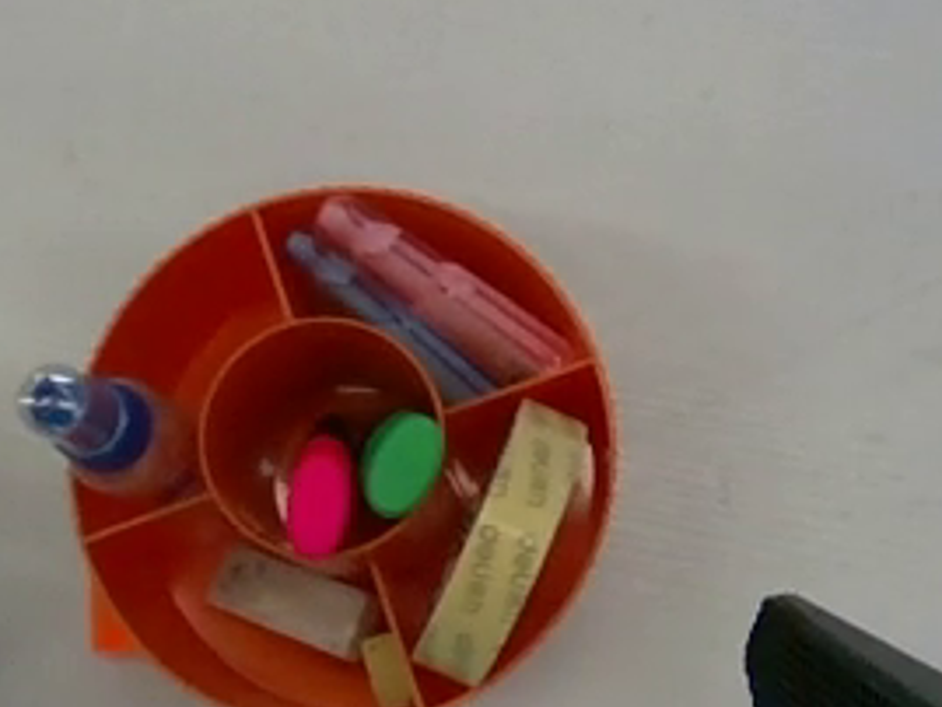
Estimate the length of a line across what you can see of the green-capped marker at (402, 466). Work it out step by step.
Physical span ≈ 2.5 cm
Edge pixels: (402, 414), (402, 516)
Apparent span = 516 - 414 = 102 px
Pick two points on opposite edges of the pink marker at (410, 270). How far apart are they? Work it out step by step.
Physical span ≈ 7.6 cm
Edge pixels: (323, 204), (544, 370)
Apparent span = √((544 - 323)² + (370 - 204)²) = 276 px
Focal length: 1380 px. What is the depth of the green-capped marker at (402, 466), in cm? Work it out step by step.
Depth = focal length · physical span / apparent span = 1380 · 2.5 / 102 = 33.8 cm
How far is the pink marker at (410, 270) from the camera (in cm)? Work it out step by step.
Depth = focal length · physical span / apparent span = 1380 · 7.6 / 276 = 38.0 cm
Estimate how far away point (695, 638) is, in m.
0.440
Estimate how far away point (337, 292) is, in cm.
39.8
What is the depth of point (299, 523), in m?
0.334
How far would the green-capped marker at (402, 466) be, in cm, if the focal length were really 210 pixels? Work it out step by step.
Depth = focal length · physical span / apparent span = 210 · 2.5 / 102 = 5.1 cm
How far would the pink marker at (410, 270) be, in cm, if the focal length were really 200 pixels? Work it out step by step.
Depth = focal length · physical span / apparent span = 200 · 7.6 / 276 = 5.5 cm
